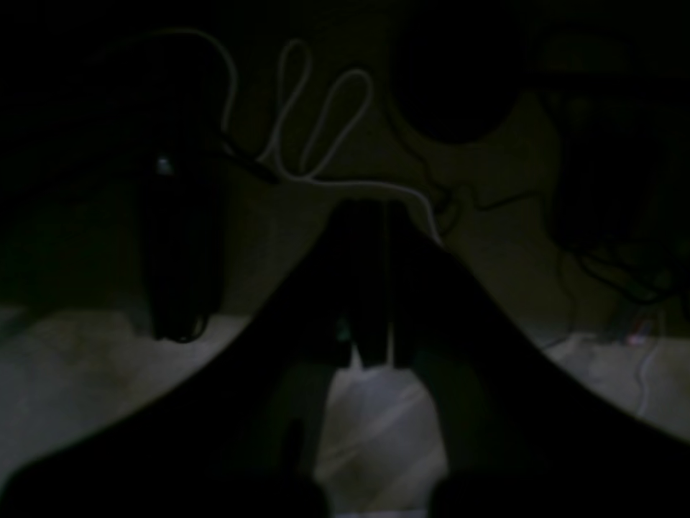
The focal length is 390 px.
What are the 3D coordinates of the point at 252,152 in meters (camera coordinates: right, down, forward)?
(-0.120, -0.141, 0.535)

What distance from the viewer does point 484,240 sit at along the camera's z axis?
59.6 cm

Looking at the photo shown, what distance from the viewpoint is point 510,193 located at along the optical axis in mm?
576

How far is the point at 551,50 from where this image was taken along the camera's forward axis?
50.5cm

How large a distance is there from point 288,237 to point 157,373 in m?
0.315

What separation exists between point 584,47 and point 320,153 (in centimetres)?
38.9

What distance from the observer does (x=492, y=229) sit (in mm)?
591

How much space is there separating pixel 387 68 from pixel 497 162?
204 millimetres

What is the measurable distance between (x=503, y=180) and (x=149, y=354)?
607mm

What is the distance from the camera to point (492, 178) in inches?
22.22

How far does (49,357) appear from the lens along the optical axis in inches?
24.36

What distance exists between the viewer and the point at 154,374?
0.663 m

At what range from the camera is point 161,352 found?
65.0cm

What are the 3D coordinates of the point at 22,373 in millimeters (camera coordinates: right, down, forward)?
(-469, 167, 619)

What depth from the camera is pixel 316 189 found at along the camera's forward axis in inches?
22.36

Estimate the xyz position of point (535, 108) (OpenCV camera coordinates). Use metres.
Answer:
(0.271, -0.214, 0.534)

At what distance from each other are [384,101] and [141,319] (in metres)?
0.478

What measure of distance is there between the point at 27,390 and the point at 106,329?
0.151 m
